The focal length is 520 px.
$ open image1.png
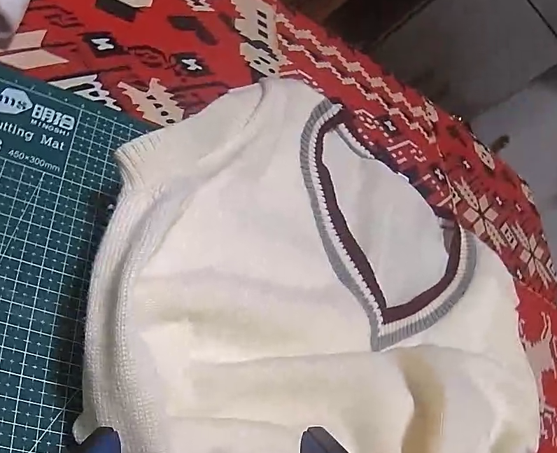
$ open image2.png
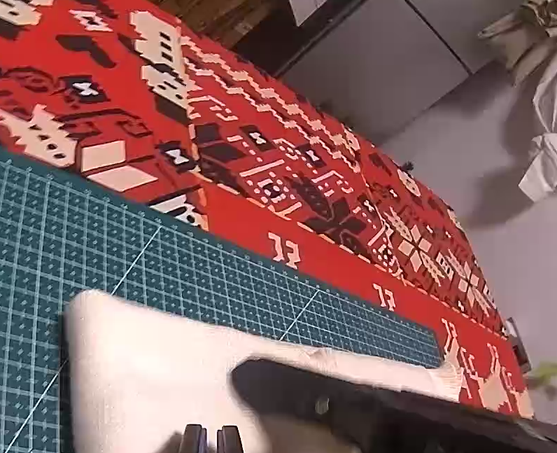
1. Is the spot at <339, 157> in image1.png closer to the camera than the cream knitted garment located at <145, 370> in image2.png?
nope
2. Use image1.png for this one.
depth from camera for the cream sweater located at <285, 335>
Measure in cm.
27
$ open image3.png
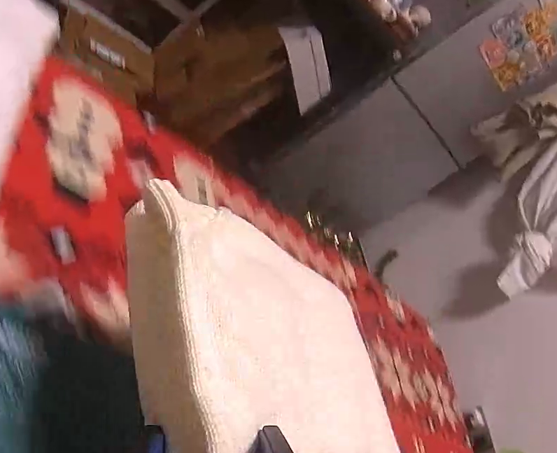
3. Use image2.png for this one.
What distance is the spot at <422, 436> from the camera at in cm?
13
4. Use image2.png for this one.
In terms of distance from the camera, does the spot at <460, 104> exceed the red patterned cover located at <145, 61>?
yep
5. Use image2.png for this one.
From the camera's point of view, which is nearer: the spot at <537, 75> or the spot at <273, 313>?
spot at <273, 313>
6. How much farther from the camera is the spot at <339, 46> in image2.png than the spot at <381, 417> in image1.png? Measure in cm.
135
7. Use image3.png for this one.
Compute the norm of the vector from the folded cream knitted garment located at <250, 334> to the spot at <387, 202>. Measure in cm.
184
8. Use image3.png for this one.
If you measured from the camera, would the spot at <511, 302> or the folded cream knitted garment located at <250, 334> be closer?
folded cream knitted garment located at <250, 334>
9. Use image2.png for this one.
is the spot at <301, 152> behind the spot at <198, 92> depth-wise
yep
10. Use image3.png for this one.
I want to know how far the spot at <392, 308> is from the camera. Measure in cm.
70
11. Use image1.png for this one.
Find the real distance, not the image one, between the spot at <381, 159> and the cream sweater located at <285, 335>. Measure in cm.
24
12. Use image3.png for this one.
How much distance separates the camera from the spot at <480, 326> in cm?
160
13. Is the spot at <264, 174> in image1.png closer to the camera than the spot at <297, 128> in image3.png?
yep
